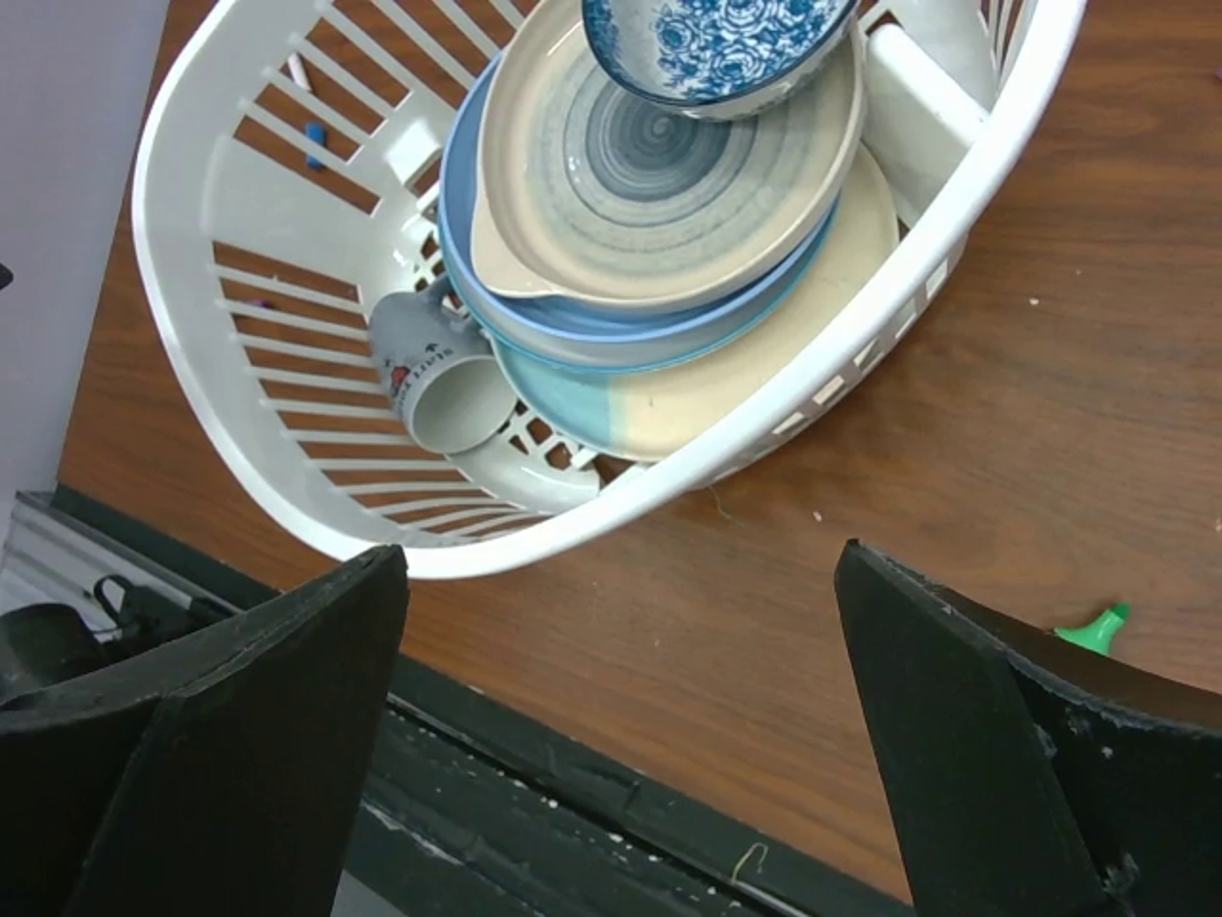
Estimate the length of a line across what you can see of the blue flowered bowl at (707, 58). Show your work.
Real size ≈ 9.1 cm
Opposite edges: (598, 60), (825, 60)
Apparent size = 825 - 598 = 227 px
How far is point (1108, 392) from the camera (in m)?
0.325
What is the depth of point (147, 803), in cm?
7.0
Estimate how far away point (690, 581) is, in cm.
40.3
